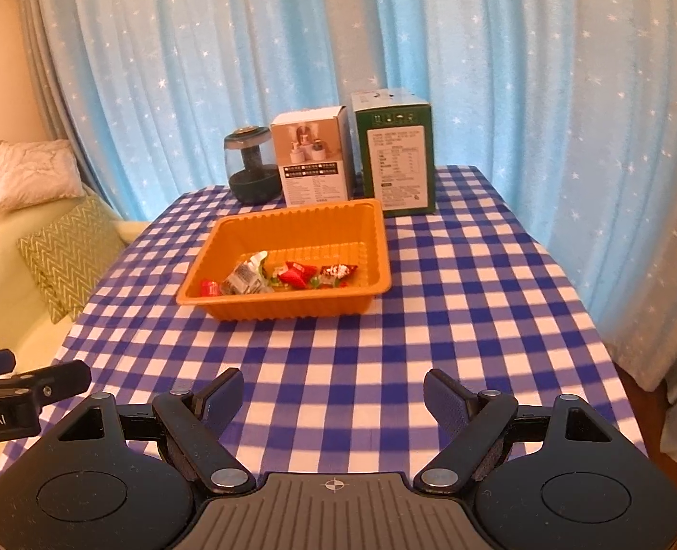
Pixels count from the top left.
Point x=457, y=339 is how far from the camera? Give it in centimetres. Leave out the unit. 40.2
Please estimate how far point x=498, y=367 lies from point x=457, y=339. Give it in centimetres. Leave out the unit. 6.1
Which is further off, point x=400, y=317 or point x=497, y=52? point x=497, y=52
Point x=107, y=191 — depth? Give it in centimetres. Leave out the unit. 137.0
